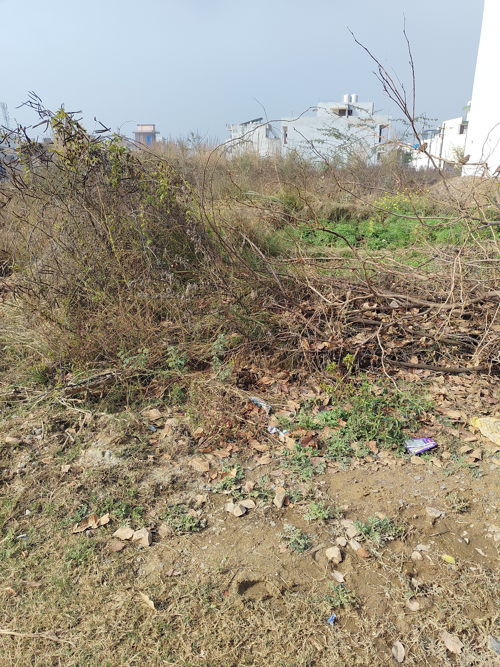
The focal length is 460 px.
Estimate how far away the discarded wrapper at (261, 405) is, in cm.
310.1
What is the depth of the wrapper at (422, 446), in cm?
253.0
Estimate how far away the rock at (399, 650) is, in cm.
150.0
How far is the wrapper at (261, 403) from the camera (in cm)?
310.1
